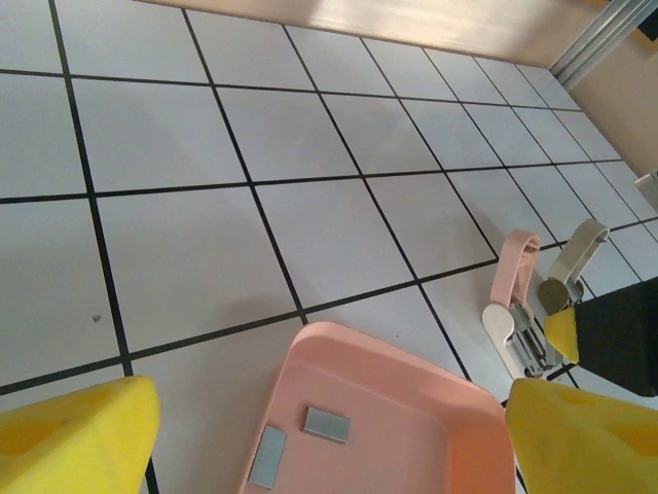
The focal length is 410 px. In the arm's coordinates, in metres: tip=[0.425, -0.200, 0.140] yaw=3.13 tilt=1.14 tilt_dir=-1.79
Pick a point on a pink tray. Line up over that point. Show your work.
Pink tray: pixel (428, 432)
Where the gripper would land: (219, 471)
Offset right in the picture ≈ 0.120 m
Offset up in the picture ≈ 0.026 m
Picture right, in the arm's axes = (cos(yaw), sin(yaw)) = (cos(3.13), sin(3.13)) = (-1.000, 0.012)
Picture up, in the arm's axes = (-sin(yaw), cos(yaw)) = (-0.012, -1.000)
Move = offset right * picture right + offset up * picture up = 0.120 * (-1.000, 0.012) + 0.026 * (-0.012, -1.000) = (-0.120, -0.025) m
New position = tip + move = (0.425, -0.200) + (-0.120, -0.025) = (0.305, -0.225) m
Distance to move = sqrt((-0.120)^2 + (-0.025)^2) = 0.123 m
Lined up before the move (within 0.02 m)? 0.123 >= 0.02, so no
